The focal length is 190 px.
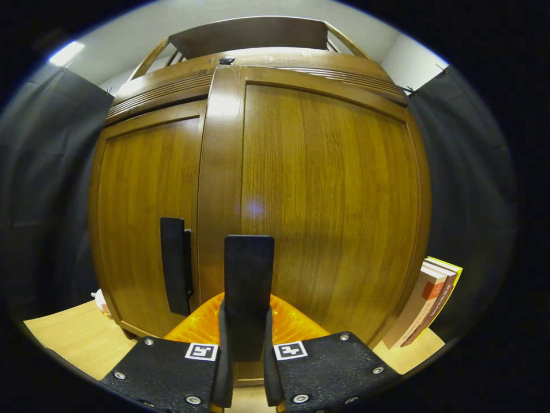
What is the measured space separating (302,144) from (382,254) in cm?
16.9

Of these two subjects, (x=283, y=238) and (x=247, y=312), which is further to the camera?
(x=283, y=238)

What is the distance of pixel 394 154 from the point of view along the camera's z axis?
193 millimetres

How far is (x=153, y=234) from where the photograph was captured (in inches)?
8.62

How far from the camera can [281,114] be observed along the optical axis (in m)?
0.165

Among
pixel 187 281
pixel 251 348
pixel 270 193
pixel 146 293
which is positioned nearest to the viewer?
pixel 251 348

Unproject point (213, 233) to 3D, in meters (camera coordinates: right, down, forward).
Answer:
(-0.053, 0.027, 0.152)

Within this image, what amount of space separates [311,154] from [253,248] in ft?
0.384

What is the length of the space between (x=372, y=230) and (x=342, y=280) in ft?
0.233

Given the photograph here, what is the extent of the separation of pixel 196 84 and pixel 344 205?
0.305 metres

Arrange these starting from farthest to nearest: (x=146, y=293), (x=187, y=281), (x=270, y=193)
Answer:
(x=146, y=293), (x=187, y=281), (x=270, y=193)

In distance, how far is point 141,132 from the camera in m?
0.223

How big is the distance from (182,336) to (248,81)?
0.256 meters

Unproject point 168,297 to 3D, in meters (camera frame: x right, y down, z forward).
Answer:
(-0.132, 0.136, 0.179)

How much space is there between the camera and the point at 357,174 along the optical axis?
18.5 centimetres

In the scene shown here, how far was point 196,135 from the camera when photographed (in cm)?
21.9

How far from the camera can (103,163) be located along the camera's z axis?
0.222 m

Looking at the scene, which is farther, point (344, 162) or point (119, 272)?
point (119, 272)

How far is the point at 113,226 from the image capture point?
8.74 inches

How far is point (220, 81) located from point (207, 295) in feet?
0.858

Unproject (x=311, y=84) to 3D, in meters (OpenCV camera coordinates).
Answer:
(0.051, -0.160, 0.166)

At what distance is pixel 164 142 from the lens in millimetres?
221

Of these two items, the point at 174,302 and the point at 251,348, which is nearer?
the point at 251,348
